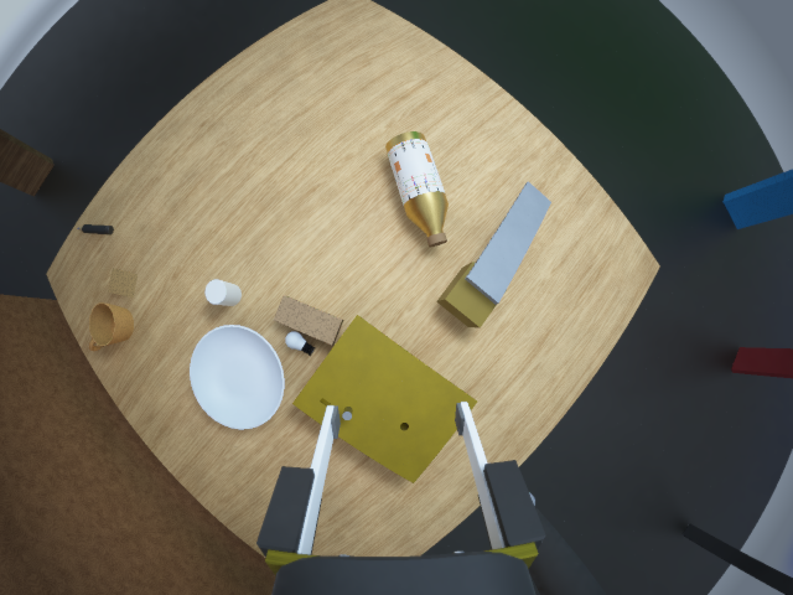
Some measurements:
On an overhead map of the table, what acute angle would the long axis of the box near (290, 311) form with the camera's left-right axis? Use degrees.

22°.

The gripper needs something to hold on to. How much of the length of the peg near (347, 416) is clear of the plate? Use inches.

1 in.

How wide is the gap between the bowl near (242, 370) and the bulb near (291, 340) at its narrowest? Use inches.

1 in.

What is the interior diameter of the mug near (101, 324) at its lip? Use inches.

3 in.

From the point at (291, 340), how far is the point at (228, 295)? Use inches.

5 in.

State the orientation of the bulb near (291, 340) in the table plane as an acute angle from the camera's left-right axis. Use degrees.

30°.

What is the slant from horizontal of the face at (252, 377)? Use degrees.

0°.

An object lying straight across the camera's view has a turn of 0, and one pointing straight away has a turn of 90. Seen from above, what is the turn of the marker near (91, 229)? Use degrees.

7°.

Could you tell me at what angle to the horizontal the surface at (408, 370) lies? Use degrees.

0°.

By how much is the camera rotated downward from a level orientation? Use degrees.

84°.

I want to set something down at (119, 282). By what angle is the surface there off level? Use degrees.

33°.

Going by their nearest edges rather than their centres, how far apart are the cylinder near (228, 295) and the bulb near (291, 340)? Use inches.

4 in.

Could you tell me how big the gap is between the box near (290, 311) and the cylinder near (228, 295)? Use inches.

3 in.

